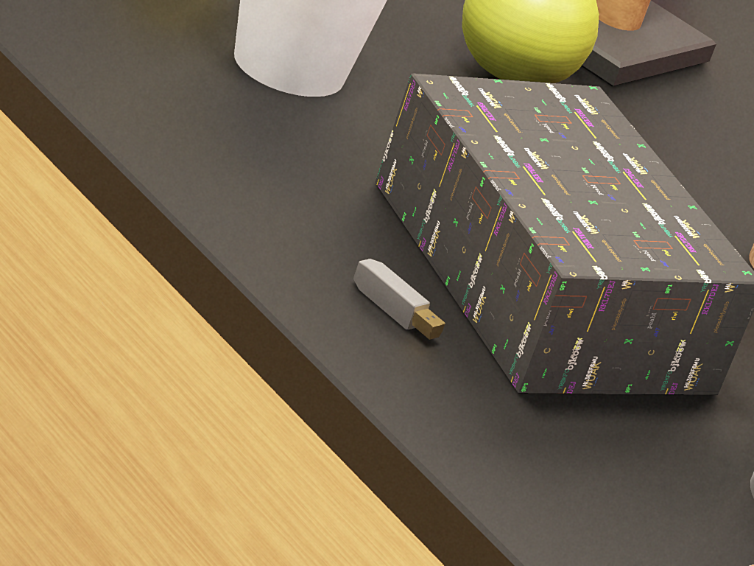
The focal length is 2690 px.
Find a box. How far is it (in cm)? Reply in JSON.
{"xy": [565, 238], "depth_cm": 115.3}
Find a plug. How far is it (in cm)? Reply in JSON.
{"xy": [397, 298], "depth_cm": 117.2}
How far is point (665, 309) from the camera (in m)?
1.157
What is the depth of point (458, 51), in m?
1.430
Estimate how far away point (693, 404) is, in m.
1.189
